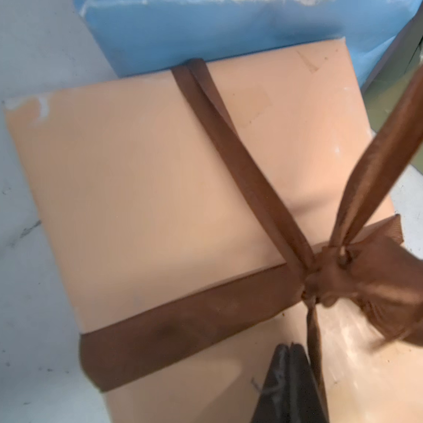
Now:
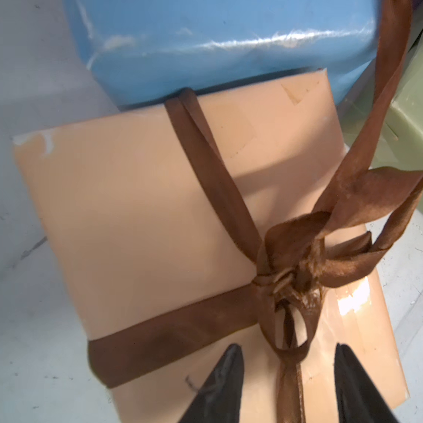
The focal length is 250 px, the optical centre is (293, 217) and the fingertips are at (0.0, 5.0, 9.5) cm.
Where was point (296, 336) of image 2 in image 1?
[320, 332]
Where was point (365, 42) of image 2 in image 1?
[390, 4]
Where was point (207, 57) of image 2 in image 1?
[216, 11]
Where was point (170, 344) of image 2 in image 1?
[174, 340]
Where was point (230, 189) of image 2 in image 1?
[245, 159]
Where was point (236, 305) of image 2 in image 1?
[253, 294]
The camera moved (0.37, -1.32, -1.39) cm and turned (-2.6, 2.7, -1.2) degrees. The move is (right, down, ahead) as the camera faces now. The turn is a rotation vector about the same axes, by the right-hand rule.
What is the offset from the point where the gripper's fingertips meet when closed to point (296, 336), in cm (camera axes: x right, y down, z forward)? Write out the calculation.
Same point in image 1: (320, 332)
Lens distortion: small
With the camera's turn undone = (320, 332) rotated by (2.6, -2.7, 1.2) degrees = (305, 319)
Disparity in y = 319 − 336 = -17 px
Pixels from centre = 319 − 217 = 102 px
Depth = (focal length × move down − pixels from centre × move ahead) / disparity = (250 × (-1.32) − 102 × (-1.39)) / (-17) = (-330 − (-141.78)) / (-17) = -188.22 / (-17) = 11.1 cm
Right of the camera ≈ 0.2 cm
Down from the camera ≈ 5.0 cm
Offset = (right, down, depth) − fingertips = (0.2, 5.0, 11.1) − (0.0, 5.0, 9.5) = (0.2, 0.0, 1.6) cm
Would the fingertips close on that exact spot? maybe
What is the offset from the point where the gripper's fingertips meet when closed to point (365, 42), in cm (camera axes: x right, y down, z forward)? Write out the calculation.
Same point in image 1: (390, 4)
Lens distortion: small
With the camera's turn undone = (390, 4) rotated by (2.6, -2.7, 1.2) degrees = (385, -10)
Disparity in y = -10 − 42 = -52 px
Pixels from centre = -10 − 217 = -227 px
Depth = (focal length × move down − pixels from centre × move ahead) / disparity = (250 × (-1.32) − (-227) × (-1.39)) / (-52) = (-330 − 315.53) / (-52) = -645.53 / (-52) = 12.4 cm
Right of the camera ≈ 3.6 cm
Down from the camera ≈ -8.2 cm
Offset = (right, down, depth) − fingertips = (3.6, -8.2, 12.4) − (0.0, 5.0, 9.5) = (3.6, -13.2, 2.9) cm
Would the fingertips close on that exact spot? no
